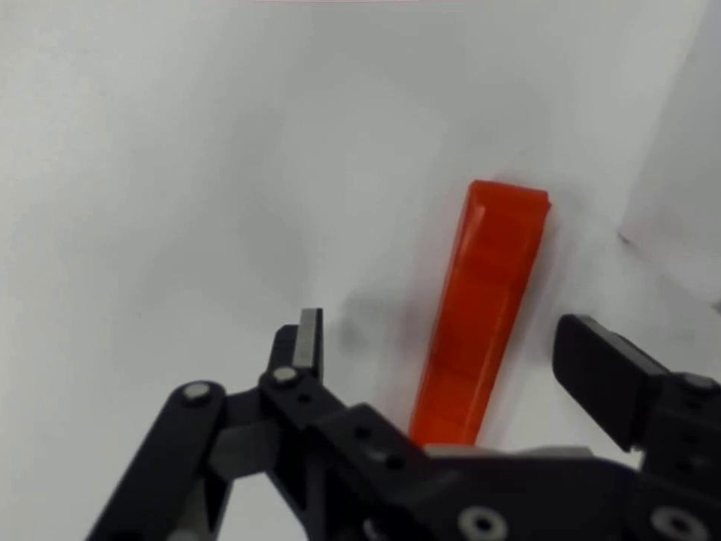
(1) Taking depth into account, what's the distance between point column 665, row 352 and the red stick at pixel column 485, row 307 (m)?
Solution: approximately 0.060 m
(2) What depth would a depth sensor at the camera report for point column 665, row 352 (m)?
Solution: approximately 0.160 m
(3) How far off is point column 263, row 129 from point column 367, row 52 (m)?
Solution: approximately 0.037 m
(4) Checking: how far is the red stick at pixel column 485, row 307 from my camera right now (m)?
Solution: approximately 0.148 m
